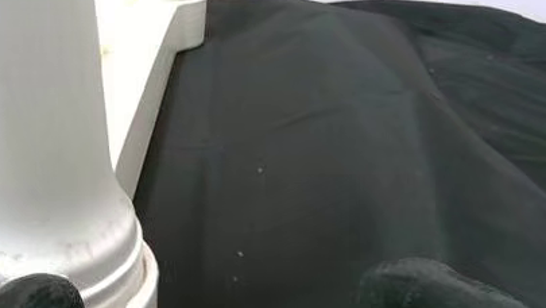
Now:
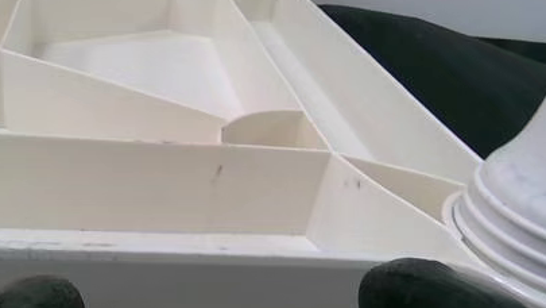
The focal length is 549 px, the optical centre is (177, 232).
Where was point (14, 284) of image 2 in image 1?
on the gripper
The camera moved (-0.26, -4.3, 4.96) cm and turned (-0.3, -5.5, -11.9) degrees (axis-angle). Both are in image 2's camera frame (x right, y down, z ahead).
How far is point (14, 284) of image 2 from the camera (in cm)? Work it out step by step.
Same point in image 1: it moves with the camera, so can't triangulate
Depth by eye ~ 9.0 cm
